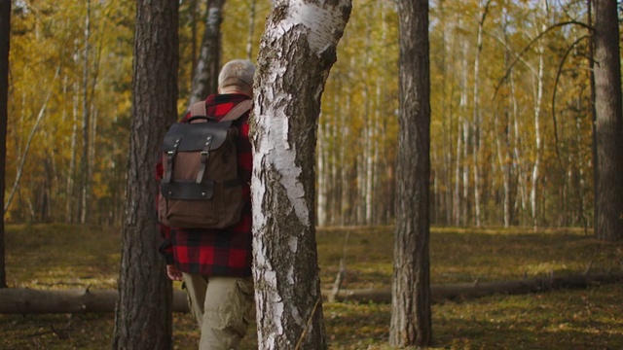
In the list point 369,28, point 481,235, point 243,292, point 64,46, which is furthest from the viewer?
point 369,28

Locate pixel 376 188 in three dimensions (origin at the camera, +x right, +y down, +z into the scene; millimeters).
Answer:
(3967, 805, 40406)

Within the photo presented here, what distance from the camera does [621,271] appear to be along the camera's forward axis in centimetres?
1099

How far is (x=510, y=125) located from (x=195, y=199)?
3928 cm

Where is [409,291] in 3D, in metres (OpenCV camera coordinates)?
(0.97, 1.15, 6.52)

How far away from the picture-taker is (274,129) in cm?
277

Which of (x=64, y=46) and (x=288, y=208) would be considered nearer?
(x=288, y=208)

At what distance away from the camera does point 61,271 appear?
1149cm

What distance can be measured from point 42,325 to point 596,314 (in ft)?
21.9

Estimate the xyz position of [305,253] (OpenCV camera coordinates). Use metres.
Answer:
(-0.03, 0.33, 2.76)

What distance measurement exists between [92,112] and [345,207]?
15113 mm

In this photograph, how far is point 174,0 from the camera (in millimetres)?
5570

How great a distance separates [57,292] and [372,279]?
18.6 ft

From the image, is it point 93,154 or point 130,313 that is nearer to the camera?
point 130,313

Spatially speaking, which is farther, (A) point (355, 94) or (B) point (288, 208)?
(A) point (355, 94)

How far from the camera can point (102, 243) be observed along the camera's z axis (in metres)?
17.7

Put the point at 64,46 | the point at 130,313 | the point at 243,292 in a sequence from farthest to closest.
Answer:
1. the point at 64,46
2. the point at 130,313
3. the point at 243,292

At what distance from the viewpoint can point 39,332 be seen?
7105mm

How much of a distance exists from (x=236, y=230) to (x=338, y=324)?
4.87 m

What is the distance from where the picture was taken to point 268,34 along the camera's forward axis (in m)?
2.84

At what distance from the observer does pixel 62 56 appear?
24.8 m

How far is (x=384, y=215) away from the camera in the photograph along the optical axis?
51.3m

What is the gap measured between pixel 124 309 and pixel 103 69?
118ft
